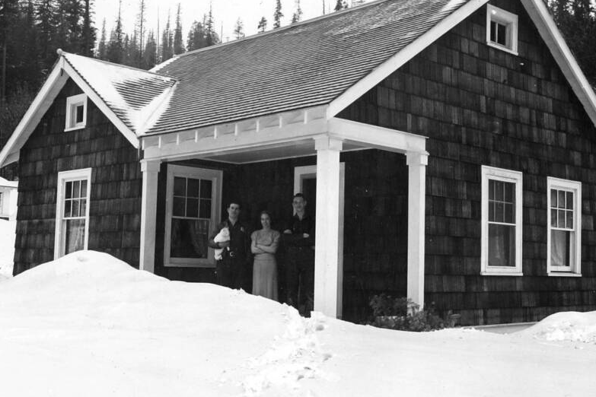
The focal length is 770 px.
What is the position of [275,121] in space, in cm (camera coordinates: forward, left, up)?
(961, 28, 97)

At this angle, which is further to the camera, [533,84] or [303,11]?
[303,11]

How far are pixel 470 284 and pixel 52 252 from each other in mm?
7755

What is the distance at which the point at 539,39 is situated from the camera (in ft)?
41.5

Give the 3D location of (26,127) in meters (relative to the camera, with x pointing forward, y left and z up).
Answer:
(14.82, 5.23, 1.37)

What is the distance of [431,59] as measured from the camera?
35.3 ft

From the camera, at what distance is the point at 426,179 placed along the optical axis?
1046 cm

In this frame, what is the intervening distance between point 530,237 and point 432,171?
2474mm

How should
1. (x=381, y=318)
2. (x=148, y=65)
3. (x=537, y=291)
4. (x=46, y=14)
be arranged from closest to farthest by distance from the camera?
(x=381, y=318) < (x=537, y=291) < (x=46, y=14) < (x=148, y=65)

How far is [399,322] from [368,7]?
6418 mm

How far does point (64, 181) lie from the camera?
14218mm

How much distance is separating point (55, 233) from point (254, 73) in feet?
16.0

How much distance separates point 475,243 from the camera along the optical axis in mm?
11125

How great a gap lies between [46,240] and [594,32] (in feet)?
79.3

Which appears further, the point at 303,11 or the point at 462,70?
the point at 303,11

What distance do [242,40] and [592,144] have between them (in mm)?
7500

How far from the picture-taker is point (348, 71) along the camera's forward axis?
32.4 feet

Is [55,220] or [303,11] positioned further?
[303,11]

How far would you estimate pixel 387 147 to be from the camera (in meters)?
9.98

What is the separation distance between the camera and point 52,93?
47.4ft

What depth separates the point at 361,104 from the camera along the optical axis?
9.67m

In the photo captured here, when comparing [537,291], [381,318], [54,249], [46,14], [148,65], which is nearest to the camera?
[381,318]

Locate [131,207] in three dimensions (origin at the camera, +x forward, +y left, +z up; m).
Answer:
(12.69, 2.75, -0.14)
